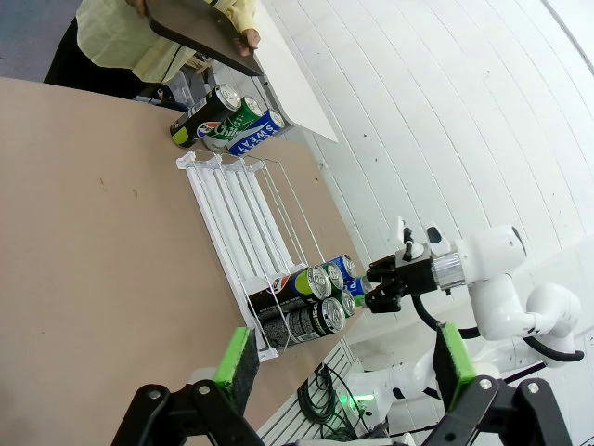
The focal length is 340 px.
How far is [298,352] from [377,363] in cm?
164.9

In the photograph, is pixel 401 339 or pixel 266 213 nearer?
pixel 266 213

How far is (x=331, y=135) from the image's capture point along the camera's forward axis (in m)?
1.646

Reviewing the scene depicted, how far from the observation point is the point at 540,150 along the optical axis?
4.929 feet

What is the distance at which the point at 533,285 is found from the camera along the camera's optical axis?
155.7 cm

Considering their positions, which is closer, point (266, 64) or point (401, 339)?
point (266, 64)

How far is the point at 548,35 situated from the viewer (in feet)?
4.508

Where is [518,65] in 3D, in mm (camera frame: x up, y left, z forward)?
(944, -1294, 1503)

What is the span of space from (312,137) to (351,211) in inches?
21.49

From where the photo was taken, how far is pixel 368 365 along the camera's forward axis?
2091 mm

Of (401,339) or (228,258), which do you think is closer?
(228,258)

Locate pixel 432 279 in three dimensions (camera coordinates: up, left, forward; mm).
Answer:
(-92, -240, 560)

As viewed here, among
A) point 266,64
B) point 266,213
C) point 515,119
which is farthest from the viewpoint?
point 515,119

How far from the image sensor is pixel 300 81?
5.262 ft

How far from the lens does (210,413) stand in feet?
0.284

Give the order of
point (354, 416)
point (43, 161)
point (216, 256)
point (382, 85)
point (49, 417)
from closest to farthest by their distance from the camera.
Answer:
point (49, 417) < point (43, 161) < point (216, 256) < point (354, 416) < point (382, 85)

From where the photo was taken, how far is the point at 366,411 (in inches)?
36.61

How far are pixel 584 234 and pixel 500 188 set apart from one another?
0.593 meters

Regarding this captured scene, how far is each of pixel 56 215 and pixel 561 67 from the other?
7.588ft

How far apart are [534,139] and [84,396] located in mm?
2099

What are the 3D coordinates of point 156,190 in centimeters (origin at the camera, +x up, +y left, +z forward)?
(5.9, 22.1, 49.7)

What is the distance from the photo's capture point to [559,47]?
135.6 centimetres

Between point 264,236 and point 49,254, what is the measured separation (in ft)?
1.440
